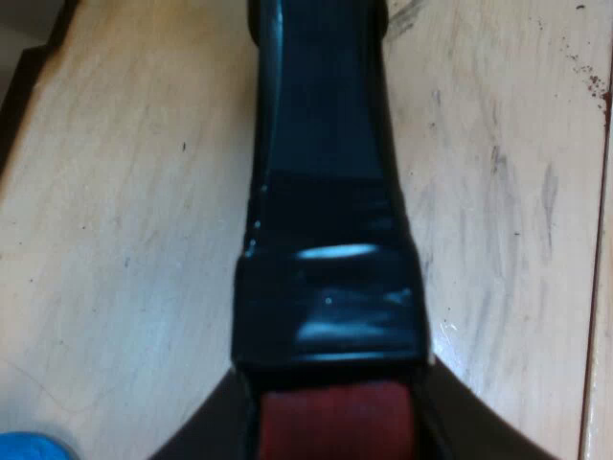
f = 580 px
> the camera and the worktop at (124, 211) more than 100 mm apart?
Yes
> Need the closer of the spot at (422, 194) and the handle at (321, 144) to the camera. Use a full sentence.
Of the two, the spot at (422, 194) and the handle at (321, 144), the one nearest the camera is the handle at (321, 144).
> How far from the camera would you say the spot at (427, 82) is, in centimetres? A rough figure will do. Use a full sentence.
The spot at (427, 82) is at a depth of 26 cm.
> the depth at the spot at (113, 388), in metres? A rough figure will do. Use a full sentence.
Along the camera's viewing axis, the spot at (113, 388) is 0.22 m out.
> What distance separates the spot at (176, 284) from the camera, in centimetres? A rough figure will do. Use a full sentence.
The estimated depth of the spot at (176, 284) from the camera is 24 cm.
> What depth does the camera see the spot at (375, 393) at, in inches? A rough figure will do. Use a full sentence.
Seen from the camera, the spot at (375, 393) lies at a depth of 3 in.
